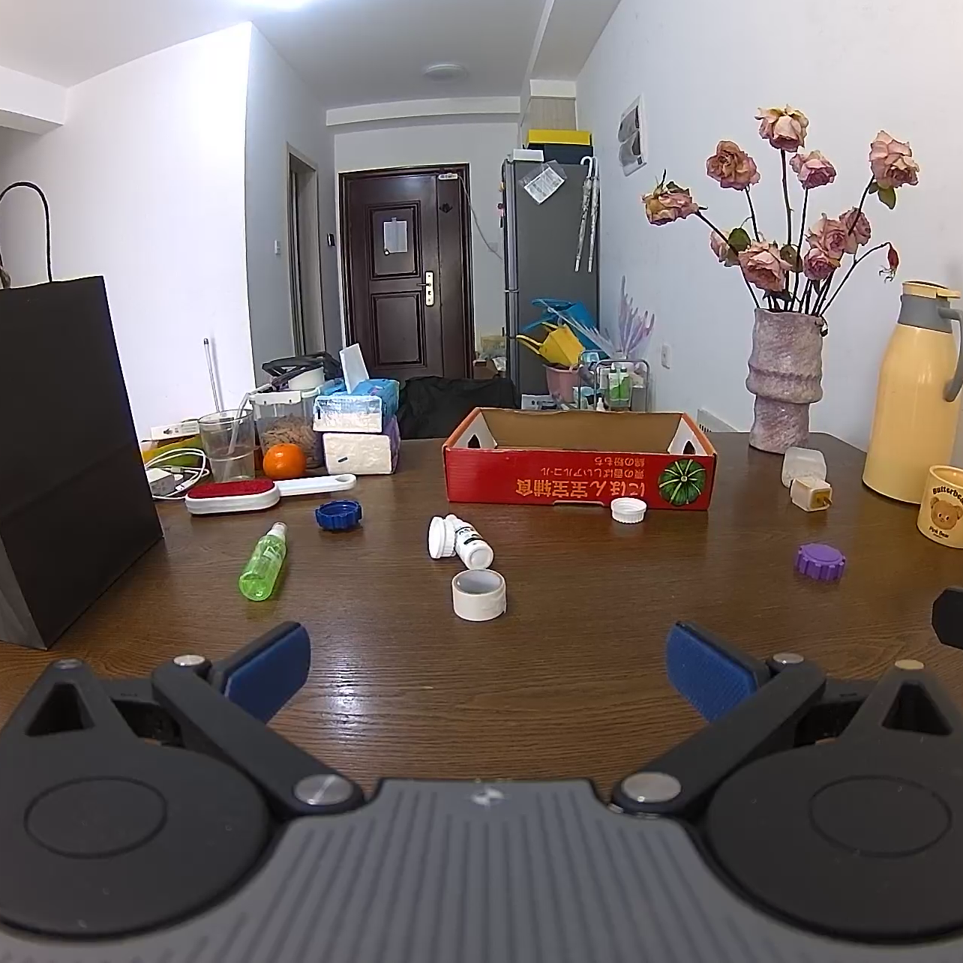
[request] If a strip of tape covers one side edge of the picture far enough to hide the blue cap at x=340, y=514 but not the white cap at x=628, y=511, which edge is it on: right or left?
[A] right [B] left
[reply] [B]
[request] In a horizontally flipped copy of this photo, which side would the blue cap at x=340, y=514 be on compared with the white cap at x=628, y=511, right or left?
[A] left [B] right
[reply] [B]
